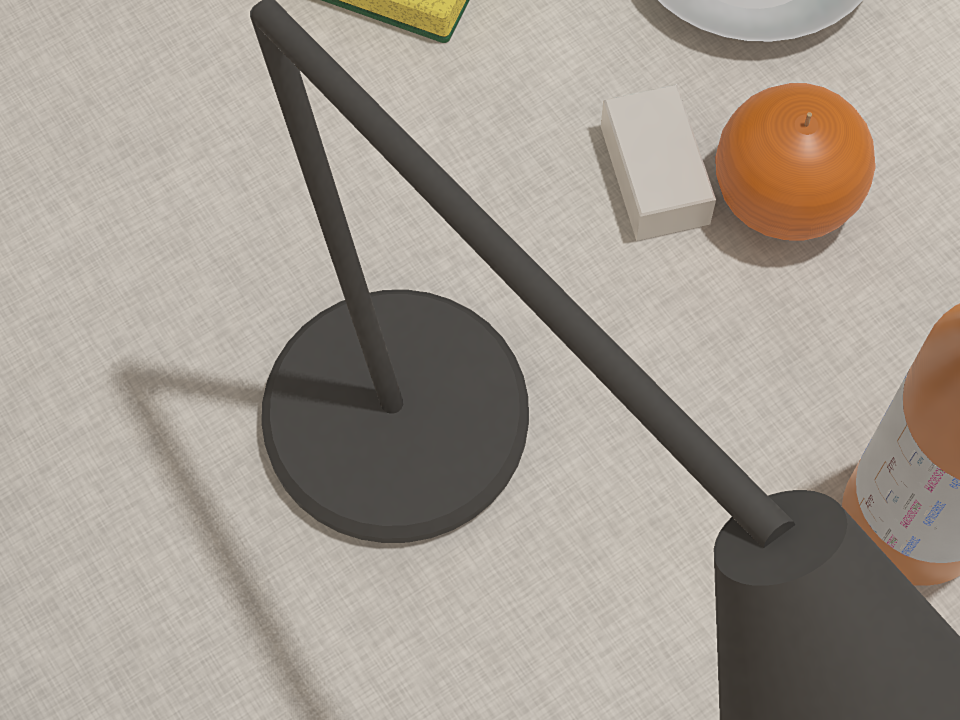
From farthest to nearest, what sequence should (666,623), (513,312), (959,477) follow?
(513,312)
(666,623)
(959,477)

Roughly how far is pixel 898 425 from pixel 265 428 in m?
0.33

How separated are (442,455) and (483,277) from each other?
11.4 centimetres

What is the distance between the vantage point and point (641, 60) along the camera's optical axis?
3.357ft

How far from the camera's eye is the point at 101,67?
1.02m

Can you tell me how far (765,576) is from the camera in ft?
1.65

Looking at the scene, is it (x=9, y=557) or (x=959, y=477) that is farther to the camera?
(x=9, y=557)

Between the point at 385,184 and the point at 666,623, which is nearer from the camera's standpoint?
the point at 666,623

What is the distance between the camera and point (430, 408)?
920mm

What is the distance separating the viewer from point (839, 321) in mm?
957

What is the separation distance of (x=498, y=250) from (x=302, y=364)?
0.36 metres

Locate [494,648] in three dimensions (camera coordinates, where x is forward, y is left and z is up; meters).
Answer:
(0.888, -0.007, -0.145)

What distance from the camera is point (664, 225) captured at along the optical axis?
0.97 m

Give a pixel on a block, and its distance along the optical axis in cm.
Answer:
[657, 162], 96.1 cm

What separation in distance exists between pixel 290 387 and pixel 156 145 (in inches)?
7.02

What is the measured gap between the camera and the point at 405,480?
90.4 cm

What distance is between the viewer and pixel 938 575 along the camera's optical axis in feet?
2.90

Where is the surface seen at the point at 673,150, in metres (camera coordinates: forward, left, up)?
(0.964, -0.105, 0.114)
